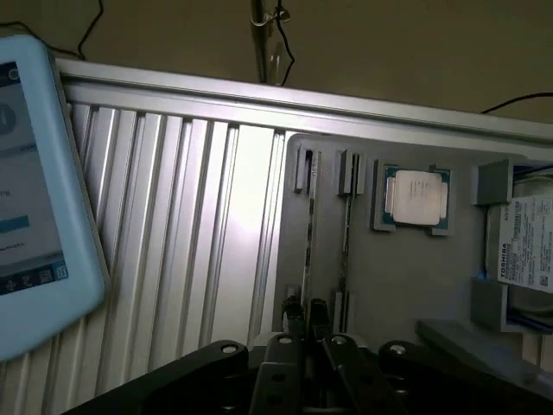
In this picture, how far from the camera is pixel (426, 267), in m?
About 0.28 metres.
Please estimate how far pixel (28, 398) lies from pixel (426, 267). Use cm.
About 34 centimetres apart.
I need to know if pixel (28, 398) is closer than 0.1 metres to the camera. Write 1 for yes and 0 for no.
0
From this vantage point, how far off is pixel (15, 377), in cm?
The camera is 27 centimetres from pixel (15, 377).
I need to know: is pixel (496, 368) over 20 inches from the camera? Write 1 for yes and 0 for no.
0
